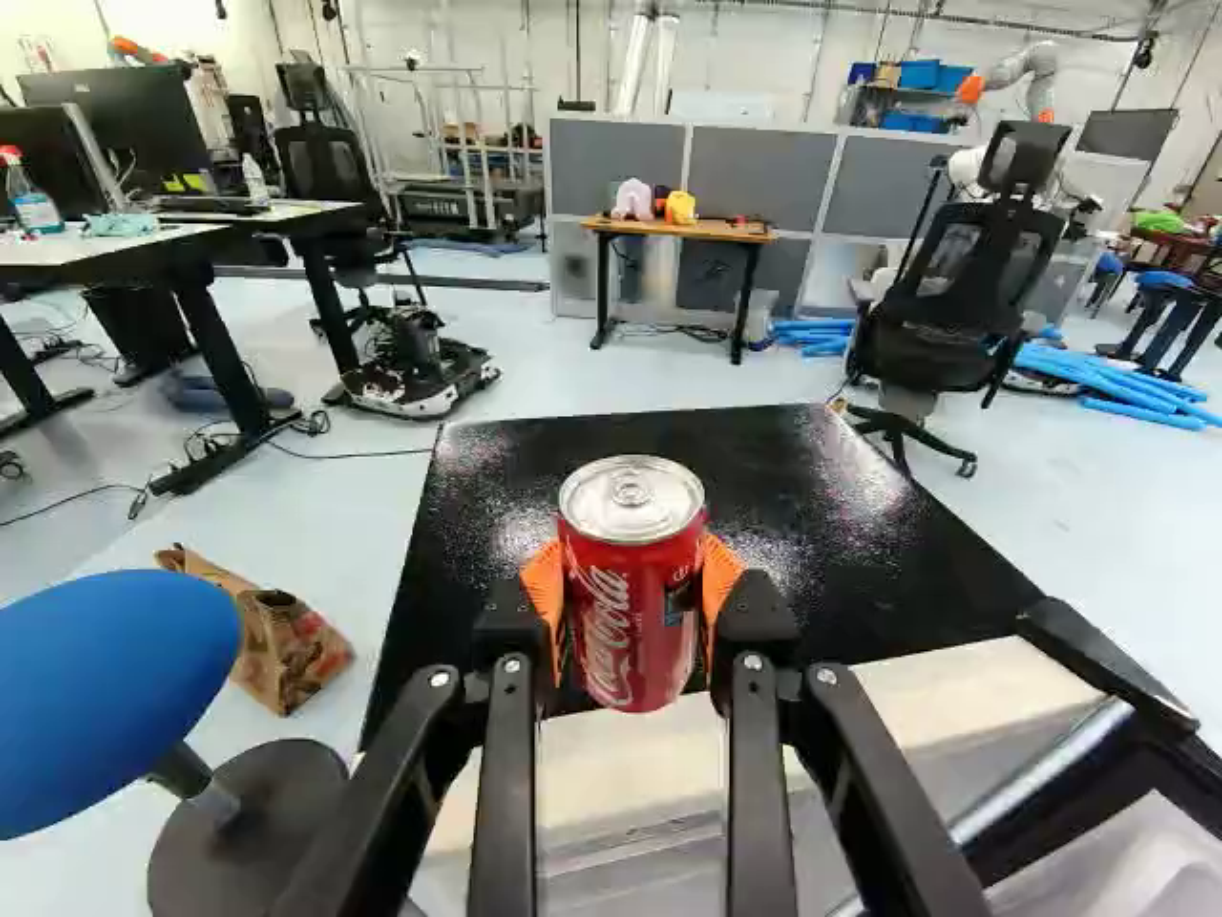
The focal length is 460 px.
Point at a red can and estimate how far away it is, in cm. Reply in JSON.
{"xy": [631, 612], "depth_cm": 16.7}
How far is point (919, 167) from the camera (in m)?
2.539
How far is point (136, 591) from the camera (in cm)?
53.5
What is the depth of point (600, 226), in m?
2.423
